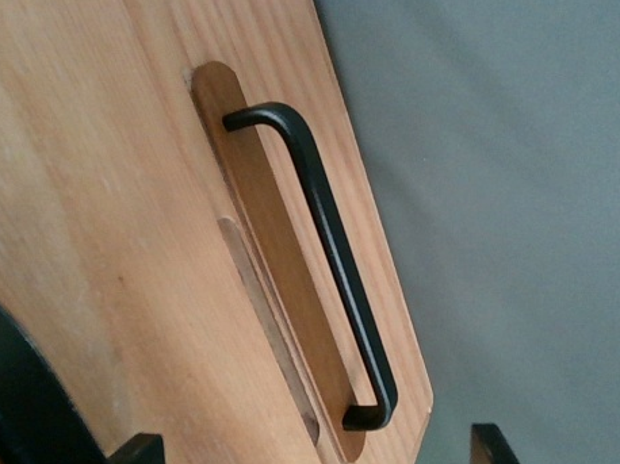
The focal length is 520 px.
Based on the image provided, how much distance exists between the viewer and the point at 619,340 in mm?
323

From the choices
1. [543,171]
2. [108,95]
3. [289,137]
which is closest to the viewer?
[108,95]

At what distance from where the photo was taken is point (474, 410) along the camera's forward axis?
0.397 metres

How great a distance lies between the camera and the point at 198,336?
178 millimetres

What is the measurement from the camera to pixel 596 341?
0.330m

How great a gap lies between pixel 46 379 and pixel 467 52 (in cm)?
27.5

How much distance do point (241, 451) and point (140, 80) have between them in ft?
0.435

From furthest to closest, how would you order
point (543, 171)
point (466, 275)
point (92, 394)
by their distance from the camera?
point (466, 275)
point (543, 171)
point (92, 394)

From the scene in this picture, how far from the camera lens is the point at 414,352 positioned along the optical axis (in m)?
0.383

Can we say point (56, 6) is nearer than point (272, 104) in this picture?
Yes

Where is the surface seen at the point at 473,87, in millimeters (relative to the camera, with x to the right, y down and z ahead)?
(94, -84, 299)

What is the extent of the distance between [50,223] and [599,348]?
333 mm

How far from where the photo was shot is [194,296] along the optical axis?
17.9cm

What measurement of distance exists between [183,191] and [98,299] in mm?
52

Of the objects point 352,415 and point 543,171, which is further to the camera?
point 543,171

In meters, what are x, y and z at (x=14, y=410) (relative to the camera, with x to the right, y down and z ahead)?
(-0.045, 0.028, 0.082)

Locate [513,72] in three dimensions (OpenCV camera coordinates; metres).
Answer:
(0.113, -0.089, 0.286)

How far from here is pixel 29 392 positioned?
0.276 ft

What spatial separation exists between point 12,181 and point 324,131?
19.3cm

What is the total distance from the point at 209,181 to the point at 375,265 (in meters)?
0.168

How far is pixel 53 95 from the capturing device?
0.471 feet

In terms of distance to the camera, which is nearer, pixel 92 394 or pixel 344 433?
pixel 92 394

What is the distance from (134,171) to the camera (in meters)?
0.164
